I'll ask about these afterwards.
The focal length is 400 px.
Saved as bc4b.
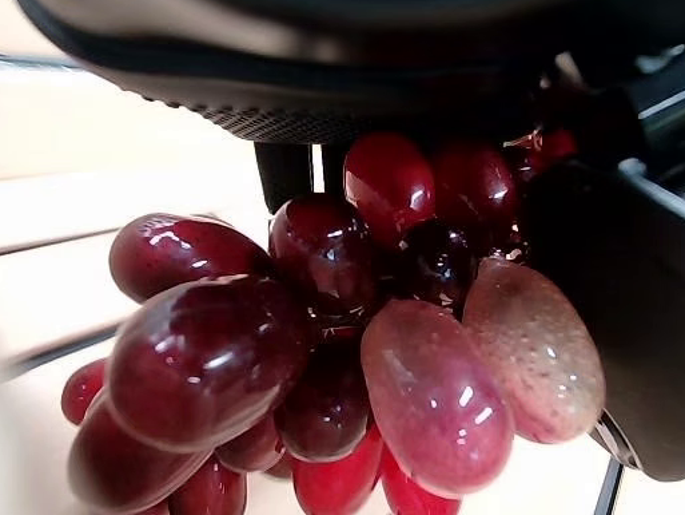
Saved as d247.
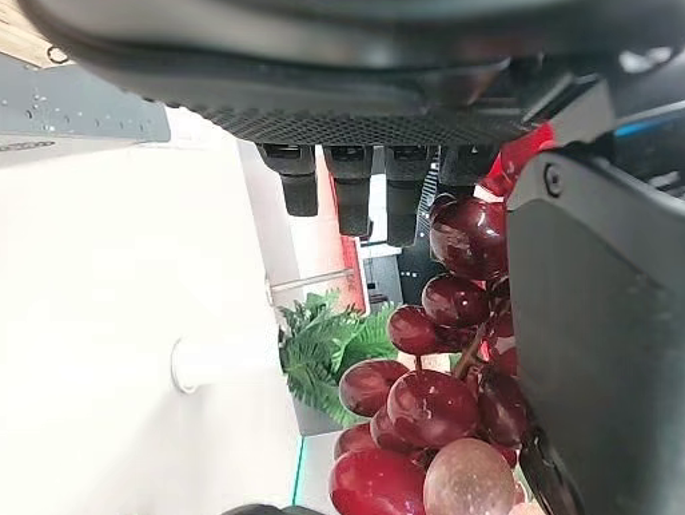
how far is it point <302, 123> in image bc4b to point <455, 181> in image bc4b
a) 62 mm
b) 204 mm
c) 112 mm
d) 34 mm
d) 34 mm

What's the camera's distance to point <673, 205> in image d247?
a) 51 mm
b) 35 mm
a) 51 mm

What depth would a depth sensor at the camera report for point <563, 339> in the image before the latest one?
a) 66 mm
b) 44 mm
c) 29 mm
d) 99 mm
a) 66 mm

